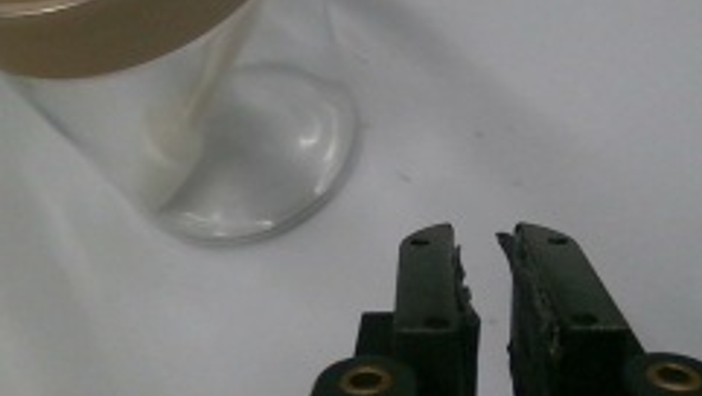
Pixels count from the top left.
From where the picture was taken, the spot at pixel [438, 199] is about 191 millimeters away.
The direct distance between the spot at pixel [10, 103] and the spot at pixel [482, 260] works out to 186 millimeters.
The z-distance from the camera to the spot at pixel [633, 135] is 188 millimeters.
